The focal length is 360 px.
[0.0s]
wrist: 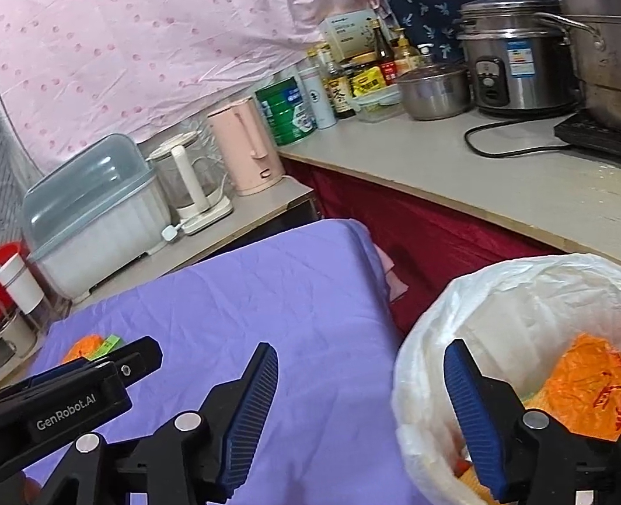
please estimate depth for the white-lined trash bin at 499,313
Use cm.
31.2 cm
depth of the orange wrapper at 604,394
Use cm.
22.0 cm
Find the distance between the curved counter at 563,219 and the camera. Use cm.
32.9 cm
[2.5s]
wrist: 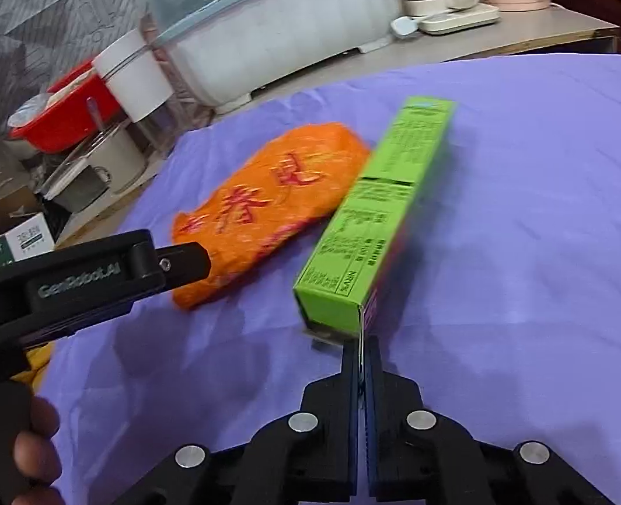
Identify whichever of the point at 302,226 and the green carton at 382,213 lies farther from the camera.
the point at 302,226
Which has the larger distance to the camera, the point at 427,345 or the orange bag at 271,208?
the orange bag at 271,208
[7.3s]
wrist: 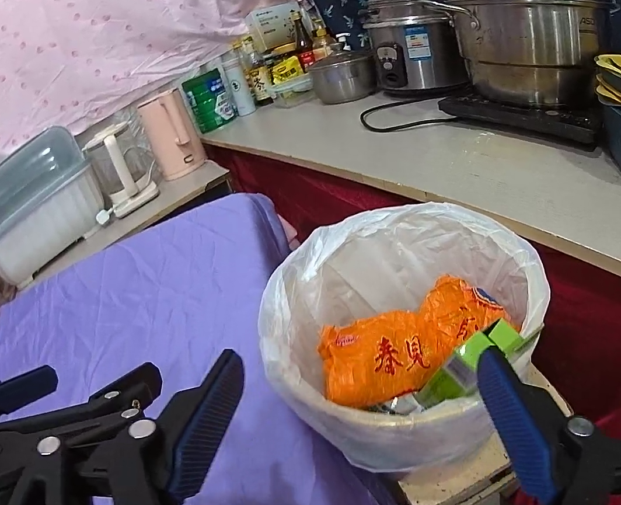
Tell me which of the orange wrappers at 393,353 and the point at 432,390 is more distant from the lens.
the orange wrappers at 393,353
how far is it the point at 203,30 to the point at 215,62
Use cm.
13.1 cm
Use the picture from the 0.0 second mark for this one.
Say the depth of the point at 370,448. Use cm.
25.7 cm
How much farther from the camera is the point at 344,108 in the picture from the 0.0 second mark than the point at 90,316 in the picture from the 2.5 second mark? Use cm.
96.2 cm
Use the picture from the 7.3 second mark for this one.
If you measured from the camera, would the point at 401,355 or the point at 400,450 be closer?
the point at 400,450
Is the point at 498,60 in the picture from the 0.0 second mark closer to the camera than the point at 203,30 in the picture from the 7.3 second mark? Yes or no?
yes
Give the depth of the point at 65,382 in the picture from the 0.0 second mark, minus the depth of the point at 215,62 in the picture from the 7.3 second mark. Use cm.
-101.0 cm
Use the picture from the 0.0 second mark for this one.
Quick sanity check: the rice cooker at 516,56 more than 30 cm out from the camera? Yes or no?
yes
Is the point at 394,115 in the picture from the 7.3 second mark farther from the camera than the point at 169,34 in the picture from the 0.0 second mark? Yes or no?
no
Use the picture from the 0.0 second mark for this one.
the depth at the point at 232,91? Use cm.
101.5 cm
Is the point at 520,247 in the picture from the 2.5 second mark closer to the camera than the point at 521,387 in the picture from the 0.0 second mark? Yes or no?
yes
